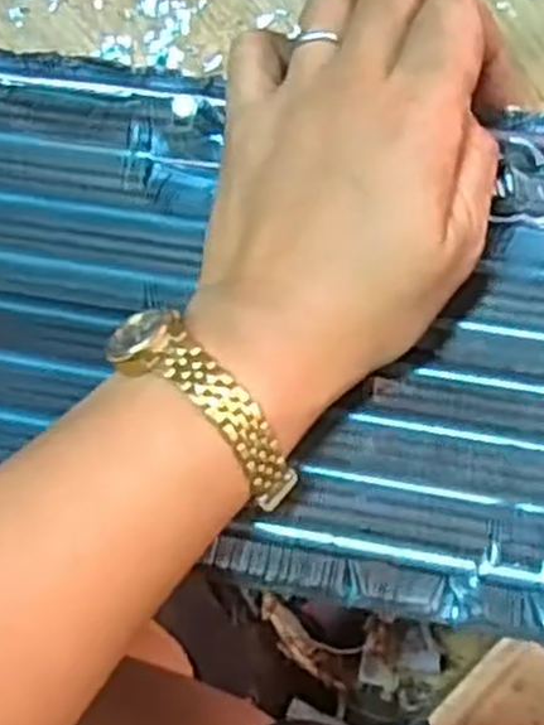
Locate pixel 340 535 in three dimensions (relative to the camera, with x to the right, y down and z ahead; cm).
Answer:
(2.0, 5.1, 28.5)

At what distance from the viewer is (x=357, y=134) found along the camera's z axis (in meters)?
0.27

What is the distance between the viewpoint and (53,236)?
32.7cm

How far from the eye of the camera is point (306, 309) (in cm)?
26.8

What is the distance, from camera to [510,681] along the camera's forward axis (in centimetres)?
52.4

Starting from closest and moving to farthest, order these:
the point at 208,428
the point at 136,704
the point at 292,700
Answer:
1. the point at 208,428
2. the point at 136,704
3. the point at 292,700

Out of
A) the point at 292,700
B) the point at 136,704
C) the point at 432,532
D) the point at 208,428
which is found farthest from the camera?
the point at 292,700

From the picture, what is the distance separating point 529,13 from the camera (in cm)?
31.5

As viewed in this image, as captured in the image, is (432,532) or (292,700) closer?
(432,532)

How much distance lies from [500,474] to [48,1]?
0.765ft

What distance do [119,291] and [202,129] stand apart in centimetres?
6.2

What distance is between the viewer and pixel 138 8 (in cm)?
33.6

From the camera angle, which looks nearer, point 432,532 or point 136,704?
point 432,532

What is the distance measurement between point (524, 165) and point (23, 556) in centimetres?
19.0

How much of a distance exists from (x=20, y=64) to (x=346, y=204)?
134 millimetres

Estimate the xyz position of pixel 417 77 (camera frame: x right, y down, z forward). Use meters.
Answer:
(0.041, -0.080, 0.260)

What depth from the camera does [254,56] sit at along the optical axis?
29.3 centimetres

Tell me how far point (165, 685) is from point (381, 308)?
0.861 ft

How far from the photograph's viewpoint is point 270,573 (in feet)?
0.93

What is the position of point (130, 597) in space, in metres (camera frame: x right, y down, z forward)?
(-0.036, 0.060, 0.245)

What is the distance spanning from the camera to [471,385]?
307mm

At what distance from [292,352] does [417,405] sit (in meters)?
0.06
